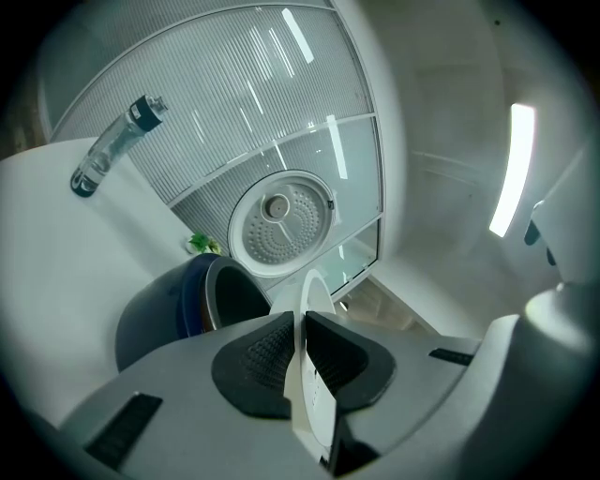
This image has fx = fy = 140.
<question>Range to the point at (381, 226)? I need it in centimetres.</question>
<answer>~174.4cm</answer>
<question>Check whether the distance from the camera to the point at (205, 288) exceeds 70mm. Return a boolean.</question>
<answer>true</answer>
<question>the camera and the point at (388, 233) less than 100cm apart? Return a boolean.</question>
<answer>false</answer>
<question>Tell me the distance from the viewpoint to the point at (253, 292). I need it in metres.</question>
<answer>~0.294m</answer>
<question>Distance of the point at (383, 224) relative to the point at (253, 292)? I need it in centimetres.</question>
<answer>~194.0cm</answer>
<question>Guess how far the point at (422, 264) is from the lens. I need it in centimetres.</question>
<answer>~201.7cm</answer>
